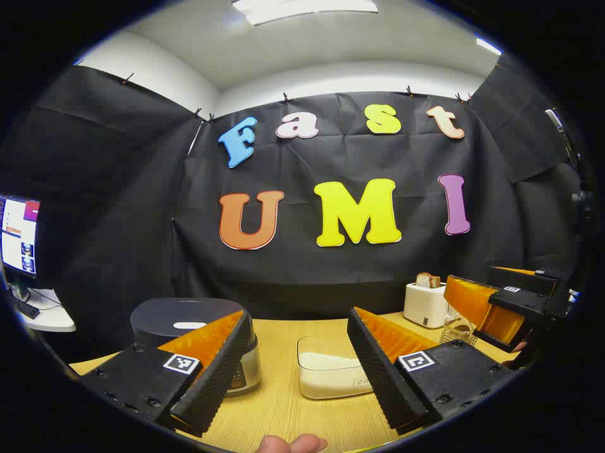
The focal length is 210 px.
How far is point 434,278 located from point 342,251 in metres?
0.357

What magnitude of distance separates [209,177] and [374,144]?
84.3cm

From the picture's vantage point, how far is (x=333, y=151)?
821 millimetres

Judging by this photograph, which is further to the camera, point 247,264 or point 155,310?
point 247,264

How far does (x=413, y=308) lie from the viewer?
1.793 ft

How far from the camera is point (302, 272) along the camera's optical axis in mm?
750

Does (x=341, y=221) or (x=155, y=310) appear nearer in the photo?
(x=155, y=310)

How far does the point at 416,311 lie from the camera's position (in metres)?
0.529

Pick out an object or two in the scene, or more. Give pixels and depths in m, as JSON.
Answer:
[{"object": "rice container", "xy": [331, 377], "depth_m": 0.240}]

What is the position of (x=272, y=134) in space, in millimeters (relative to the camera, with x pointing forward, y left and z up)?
(929, 154, 545)

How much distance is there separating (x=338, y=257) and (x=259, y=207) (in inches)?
16.35

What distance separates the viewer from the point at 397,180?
716 mm

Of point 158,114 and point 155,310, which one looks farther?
point 158,114

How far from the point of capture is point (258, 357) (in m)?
0.263

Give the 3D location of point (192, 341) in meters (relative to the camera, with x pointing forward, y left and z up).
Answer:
(0.091, 0.069, -0.082)

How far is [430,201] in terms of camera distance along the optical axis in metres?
0.664

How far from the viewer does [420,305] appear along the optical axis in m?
0.512

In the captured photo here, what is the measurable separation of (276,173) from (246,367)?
84.5 centimetres
